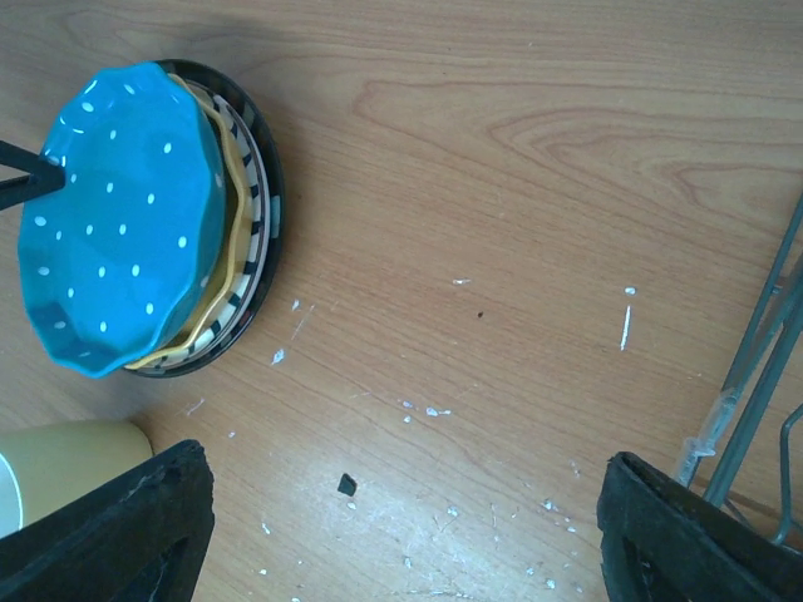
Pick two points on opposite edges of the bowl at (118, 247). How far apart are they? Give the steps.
Actual span ~ 18.6 cm
Opposite edges: (76, 369), (169, 81)
Apparent span = sqrt((169 - 76)**2 + (369 - 81)**2) = 303 px
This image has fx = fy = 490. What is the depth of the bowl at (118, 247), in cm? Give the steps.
Distance = focal length * actual span / apparent span = 490 * 18.6 / 303 = 30.1 cm
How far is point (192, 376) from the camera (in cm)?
36.7
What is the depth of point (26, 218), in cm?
35.1
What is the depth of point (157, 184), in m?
0.31
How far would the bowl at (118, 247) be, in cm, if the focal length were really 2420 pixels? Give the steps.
Distance = focal length * actual span / apparent span = 2420 * 18.6 / 303 = 148.6 cm
